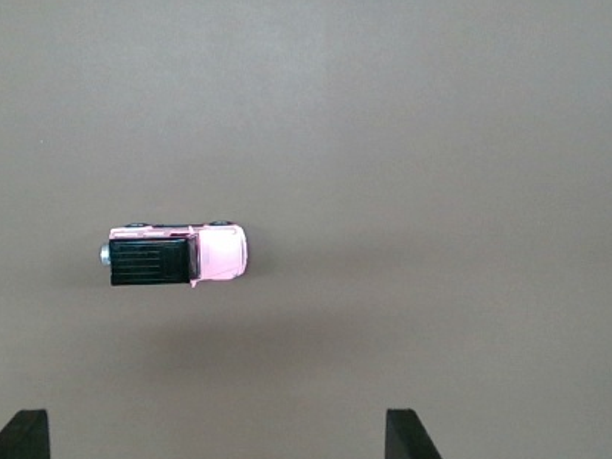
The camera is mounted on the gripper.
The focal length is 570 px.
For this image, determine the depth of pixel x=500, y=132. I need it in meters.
about 0.563 m
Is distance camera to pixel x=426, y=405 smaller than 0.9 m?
yes
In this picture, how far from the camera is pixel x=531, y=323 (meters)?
about 0.601 m
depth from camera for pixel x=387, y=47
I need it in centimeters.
about 53.7 cm
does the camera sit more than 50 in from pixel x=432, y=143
no
